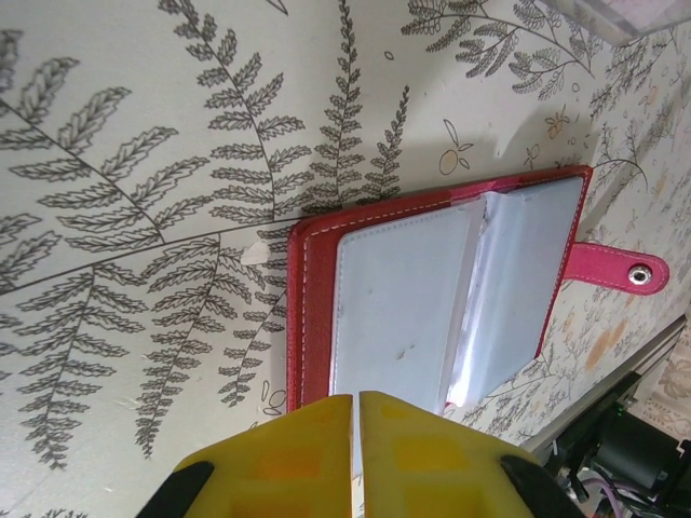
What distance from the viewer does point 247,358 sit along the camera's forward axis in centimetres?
10.8

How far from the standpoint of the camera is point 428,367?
0.15 metres

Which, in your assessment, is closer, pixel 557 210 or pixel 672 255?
pixel 557 210

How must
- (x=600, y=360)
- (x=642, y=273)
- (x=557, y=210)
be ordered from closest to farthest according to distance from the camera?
1. (x=557, y=210)
2. (x=642, y=273)
3. (x=600, y=360)

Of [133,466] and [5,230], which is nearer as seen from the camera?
[5,230]

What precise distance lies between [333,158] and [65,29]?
2.21 inches

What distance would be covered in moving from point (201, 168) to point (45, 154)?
0.083 feet

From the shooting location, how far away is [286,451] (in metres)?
0.07

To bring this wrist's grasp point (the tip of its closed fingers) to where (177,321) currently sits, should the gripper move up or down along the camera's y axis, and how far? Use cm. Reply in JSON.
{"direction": "up", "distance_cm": 2.1}

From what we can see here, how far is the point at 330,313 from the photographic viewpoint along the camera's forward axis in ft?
0.36

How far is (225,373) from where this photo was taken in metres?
0.11

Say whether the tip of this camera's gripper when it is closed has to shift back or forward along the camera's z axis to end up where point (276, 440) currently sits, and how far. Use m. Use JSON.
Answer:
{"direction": "back", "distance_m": 0.023}

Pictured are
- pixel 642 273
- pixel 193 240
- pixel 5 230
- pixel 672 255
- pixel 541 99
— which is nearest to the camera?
pixel 5 230

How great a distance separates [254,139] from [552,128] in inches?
5.03

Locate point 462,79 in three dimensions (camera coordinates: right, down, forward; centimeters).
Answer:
(3.3, -5.2, 12.0)

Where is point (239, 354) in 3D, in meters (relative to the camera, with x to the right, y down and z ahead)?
(-0.028, 0.024, 0.106)

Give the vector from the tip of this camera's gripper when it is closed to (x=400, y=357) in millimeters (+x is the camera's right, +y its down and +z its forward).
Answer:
(15, -2, 43)

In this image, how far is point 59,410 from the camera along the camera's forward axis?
8.3 cm

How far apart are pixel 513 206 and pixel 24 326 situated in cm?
13.9

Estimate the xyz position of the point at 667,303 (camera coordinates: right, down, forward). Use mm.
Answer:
(361, 50, 472)

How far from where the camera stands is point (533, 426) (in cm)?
30.6

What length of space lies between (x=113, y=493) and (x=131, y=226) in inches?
2.60

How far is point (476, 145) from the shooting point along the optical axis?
0.447 ft

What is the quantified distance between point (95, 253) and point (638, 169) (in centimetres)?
27.9

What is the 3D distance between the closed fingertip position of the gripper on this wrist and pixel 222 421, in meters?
0.04

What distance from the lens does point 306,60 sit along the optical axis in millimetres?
88

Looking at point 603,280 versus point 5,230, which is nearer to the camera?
point 5,230
